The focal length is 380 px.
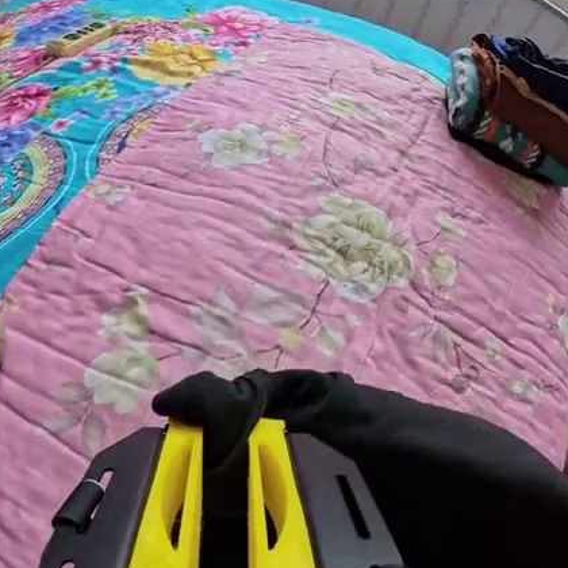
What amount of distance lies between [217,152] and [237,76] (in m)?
0.329

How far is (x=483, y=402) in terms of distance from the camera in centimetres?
53.1

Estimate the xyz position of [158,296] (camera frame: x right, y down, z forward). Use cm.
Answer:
(-17.6, 1.3, 52.8)

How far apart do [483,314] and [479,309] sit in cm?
1.1

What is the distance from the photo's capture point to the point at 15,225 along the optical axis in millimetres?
563

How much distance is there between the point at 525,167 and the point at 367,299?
27.50 inches

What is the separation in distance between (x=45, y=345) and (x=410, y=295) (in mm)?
559

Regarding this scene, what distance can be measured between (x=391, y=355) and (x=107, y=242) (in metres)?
0.462

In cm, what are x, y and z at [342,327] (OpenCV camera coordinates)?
(8.6, 6.2, 56.2)

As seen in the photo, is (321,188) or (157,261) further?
(321,188)

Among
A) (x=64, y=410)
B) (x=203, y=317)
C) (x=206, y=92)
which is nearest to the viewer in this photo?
(x=64, y=410)

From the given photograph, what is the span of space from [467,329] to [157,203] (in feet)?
1.786

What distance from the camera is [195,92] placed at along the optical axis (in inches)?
32.77

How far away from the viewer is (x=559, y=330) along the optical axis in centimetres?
65.9

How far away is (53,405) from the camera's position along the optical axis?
41.5 centimetres

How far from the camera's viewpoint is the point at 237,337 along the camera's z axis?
522 millimetres

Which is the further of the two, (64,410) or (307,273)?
(307,273)

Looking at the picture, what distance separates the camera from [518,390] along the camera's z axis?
22.00 inches

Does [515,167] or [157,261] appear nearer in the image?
[157,261]

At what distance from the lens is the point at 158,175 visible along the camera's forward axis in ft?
2.172

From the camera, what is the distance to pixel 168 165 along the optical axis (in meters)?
0.678

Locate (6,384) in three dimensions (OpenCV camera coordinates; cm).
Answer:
(-38.0, 11.2, 42.0)

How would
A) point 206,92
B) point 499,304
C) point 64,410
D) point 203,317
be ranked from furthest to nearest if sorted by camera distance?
1. point 206,92
2. point 499,304
3. point 203,317
4. point 64,410
